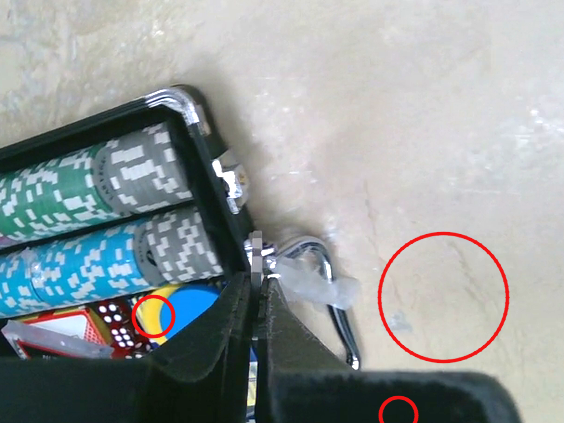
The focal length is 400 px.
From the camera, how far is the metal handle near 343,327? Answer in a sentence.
From the look of it, the metal handle near 343,327 is 0.244 m from the camera.

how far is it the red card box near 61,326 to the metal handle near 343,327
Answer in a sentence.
The actual distance between the red card box near 61,326 and the metal handle near 343,327 is close to 0.180 m.

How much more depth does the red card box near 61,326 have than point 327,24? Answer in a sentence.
Depth-wise, the red card box near 61,326 exceeds point 327,24 by 0.066 m.

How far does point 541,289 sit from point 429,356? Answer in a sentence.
Taking depth into account, point 429,356 and point 541,289 are 0.077 m apart.

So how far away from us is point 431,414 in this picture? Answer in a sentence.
In camera coordinates, point 431,414 has a depth of 0.031 m.

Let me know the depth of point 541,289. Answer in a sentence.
From where the picture was taken, point 541,289 is about 0.223 m away.

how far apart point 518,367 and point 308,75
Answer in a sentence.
Measured point to point, point 518,367 and point 308,75 are 0.218 m apart.

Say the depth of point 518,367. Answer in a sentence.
The camera is separated from point 518,367 by 0.246 m.

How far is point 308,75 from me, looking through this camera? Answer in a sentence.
In camera coordinates, point 308,75 has a depth of 0.197 m.

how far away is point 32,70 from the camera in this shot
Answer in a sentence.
The range from the camera to point 32,70 is 0.218 m.

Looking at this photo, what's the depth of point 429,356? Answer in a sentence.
Point 429,356 sits 0.253 m from the camera.

